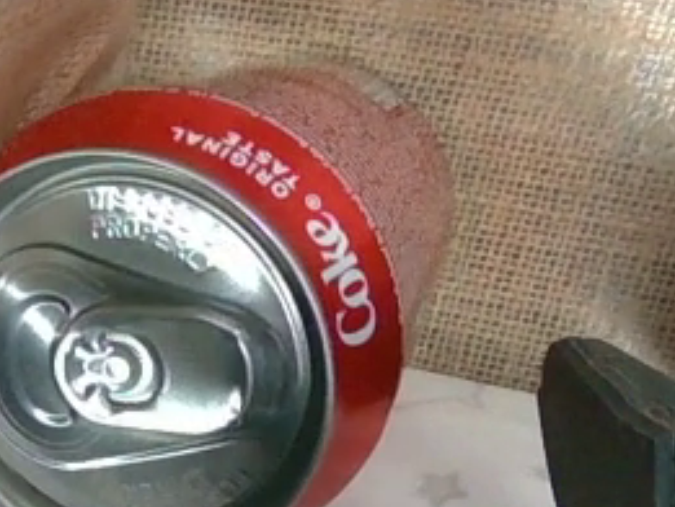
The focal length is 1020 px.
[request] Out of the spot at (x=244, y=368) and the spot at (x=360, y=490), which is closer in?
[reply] the spot at (x=244, y=368)
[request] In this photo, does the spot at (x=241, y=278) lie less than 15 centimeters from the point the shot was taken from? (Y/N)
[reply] Y
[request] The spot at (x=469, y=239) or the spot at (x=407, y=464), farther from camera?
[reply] the spot at (x=469, y=239)
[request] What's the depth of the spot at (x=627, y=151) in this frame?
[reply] 21.9 centimeters
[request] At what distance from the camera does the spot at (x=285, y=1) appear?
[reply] 22.6 centimeters
